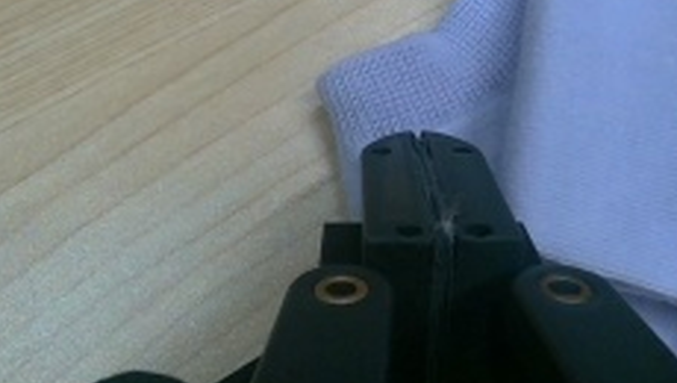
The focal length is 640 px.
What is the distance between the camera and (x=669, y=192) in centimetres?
9.9

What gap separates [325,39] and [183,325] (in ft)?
0.204

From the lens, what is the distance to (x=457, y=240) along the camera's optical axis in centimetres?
7.4

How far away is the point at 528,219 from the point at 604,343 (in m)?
0.028

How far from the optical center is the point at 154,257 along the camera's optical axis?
0.111m

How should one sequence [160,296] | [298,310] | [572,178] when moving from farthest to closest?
[160,296] > [572,178] > [298,310]

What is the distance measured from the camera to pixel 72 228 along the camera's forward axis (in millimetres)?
113

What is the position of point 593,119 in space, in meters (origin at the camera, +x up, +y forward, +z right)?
(0.011, 0.096, 0.039)

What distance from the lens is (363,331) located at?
65mm

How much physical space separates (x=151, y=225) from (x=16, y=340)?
1.09 inches

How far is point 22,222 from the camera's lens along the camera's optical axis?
0.113 m

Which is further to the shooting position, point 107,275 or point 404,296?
point 107,275

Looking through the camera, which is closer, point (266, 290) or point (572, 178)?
point (572, 178)

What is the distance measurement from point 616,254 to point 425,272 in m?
0.030

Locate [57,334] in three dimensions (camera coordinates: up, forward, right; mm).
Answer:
(-23, 105, -45)

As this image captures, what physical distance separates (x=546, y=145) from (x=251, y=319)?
0.054 meters

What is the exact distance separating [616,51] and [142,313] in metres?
0.093

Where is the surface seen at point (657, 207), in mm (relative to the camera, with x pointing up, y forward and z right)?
(-2, 93, 47)

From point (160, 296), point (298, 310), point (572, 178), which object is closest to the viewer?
point (298, 310)

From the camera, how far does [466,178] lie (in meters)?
0.086

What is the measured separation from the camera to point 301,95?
124 mm

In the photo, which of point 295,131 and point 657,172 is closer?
point 657,172

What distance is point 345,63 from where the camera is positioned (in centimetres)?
11.3
